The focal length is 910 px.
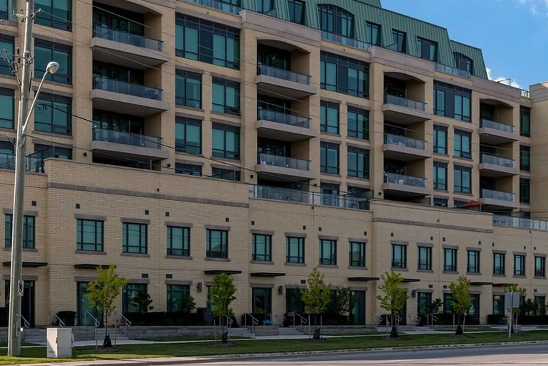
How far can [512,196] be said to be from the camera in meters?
82.2

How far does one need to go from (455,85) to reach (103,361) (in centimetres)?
5357

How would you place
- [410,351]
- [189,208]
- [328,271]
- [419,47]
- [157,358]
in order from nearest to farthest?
1. [157,358]
2. [410,351]
3. [189,208]
4. [328,271]
5. [419,47]

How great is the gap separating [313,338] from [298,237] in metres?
14.3

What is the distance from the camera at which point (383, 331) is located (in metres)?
57.6

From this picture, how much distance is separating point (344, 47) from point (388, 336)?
84.8 ft

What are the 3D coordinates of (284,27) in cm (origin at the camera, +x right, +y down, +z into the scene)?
(71, -1087, 6344)

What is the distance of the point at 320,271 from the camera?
61648 millimetres

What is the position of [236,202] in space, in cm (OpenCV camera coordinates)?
(-230, 119, 5525)

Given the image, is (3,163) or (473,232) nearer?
(3,163)

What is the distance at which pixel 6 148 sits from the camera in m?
48.7

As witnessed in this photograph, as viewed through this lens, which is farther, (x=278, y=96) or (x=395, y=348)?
(x=278, y=96)

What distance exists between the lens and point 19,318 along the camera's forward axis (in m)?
30.2

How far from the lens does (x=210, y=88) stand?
58.7 metres

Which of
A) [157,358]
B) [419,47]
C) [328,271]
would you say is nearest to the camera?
[157,358]

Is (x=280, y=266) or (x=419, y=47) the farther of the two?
(x=419, y=47)

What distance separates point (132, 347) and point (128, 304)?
12.0 meters

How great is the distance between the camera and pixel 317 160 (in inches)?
2563

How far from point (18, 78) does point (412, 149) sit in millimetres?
36192

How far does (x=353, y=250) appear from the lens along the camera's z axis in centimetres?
6418

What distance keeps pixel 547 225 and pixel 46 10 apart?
162 ft

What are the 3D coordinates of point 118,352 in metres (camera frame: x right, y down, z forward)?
(-5.81, 6.35, 33.71)

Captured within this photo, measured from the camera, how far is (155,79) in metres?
56.1
